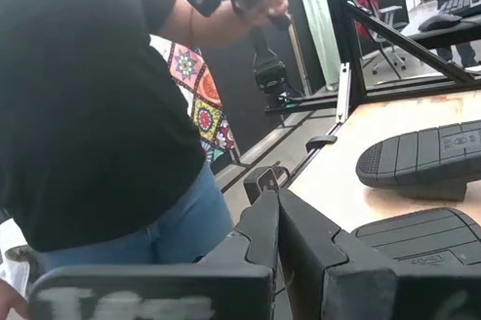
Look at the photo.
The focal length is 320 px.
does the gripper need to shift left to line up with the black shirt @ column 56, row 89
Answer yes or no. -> yes
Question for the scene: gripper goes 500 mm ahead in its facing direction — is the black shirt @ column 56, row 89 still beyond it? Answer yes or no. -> no
